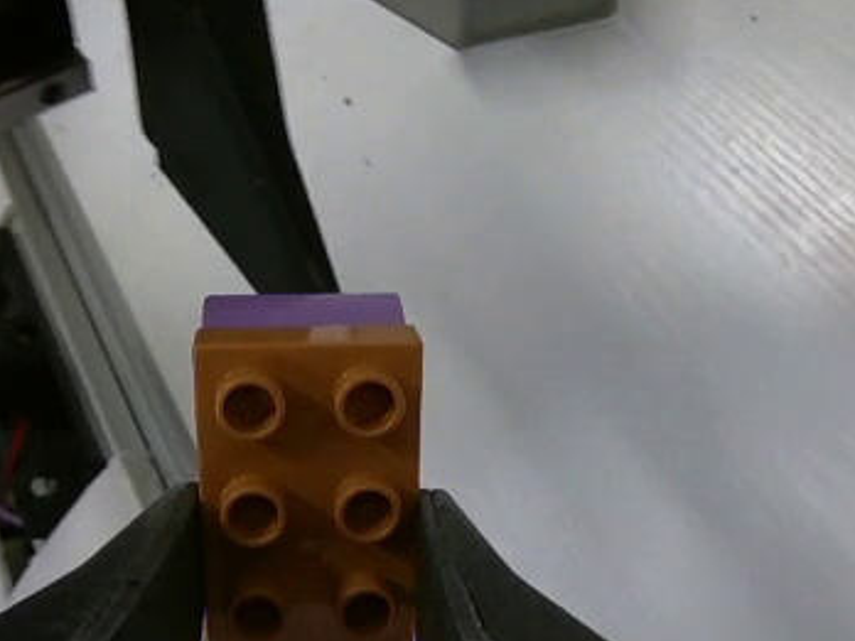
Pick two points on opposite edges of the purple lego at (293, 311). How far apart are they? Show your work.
Physical span ≈ 3.0 cm
Edge pixels: (205, 311), (401, 311)
Span in the image = 401 − 205 = 196 px
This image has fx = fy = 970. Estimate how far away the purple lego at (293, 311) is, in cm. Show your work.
Distance from the camera = focal length × physical span / span in the image = 970 × 3.0 / 196 = 14.8 cm
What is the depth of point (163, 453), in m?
0.481
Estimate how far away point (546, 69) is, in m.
0.364
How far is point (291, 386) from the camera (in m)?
0.132
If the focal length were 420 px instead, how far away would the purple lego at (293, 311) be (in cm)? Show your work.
Distance from the camera = focal length × physical span / span in the image = 420 × 3.0 / 196 = 6.4 cm
